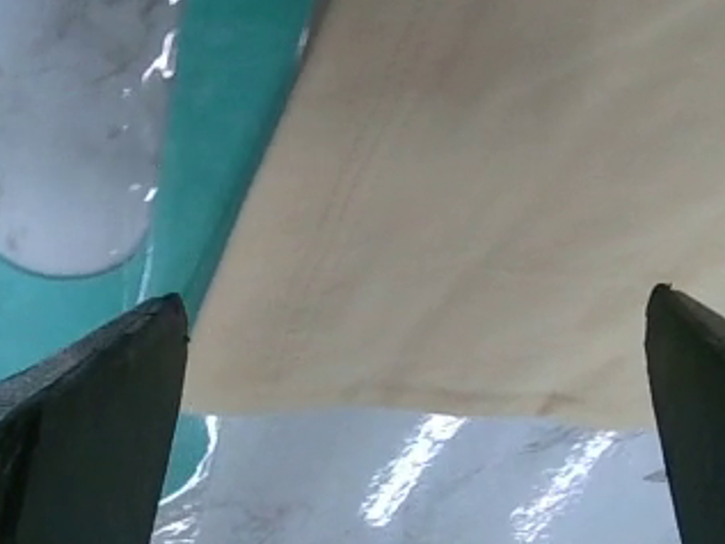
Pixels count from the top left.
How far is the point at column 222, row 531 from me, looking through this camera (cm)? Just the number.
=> 24.0
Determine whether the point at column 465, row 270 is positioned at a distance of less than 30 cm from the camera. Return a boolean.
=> true
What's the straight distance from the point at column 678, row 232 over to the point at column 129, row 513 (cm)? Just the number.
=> 12.8
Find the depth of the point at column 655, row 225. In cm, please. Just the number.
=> 19.0
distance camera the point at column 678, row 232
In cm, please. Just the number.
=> 19.3
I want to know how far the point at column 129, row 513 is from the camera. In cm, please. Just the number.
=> 12.4
